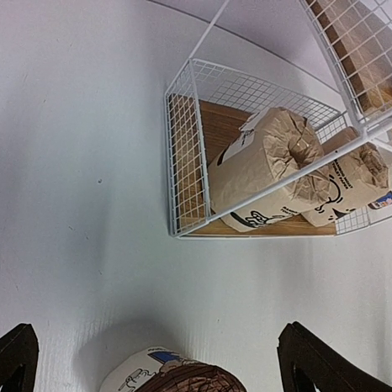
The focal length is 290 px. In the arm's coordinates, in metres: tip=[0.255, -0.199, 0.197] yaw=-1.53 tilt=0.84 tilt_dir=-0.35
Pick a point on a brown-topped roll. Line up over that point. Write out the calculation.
Brown-topped roll: pixel (180, 388)
Where the gripper would land: (81, 306)
Error right in the picture: about 0.053 m
Error up in the picture: about -0.052 m
Picture right, in the arm's axes = (cos(yaw), sin(yaw)) = (cos(-1.53), sin(-1.53)) = (0.041, -0.999)
Picture up, in the arm's axes = (-sin(yaw), cos(yaw)) = (0.999, 0.041)
Move = error right * picture right + error up * picture up = 0.053 * (0.041, -0.999) + (-0.052) * (0.999, 0.041) = (-0.050, -0.055) m
New position = tip + move = (0.255, -0.199) + (-0.050, -0.055) = (0.205, -0.254) m
Distance to move = sqrt((-0.050)^2 + (-0.055)^2) = 0.074 m
Lined up before moving (within 0.02 m)? 0.074 >= 0.02, so no
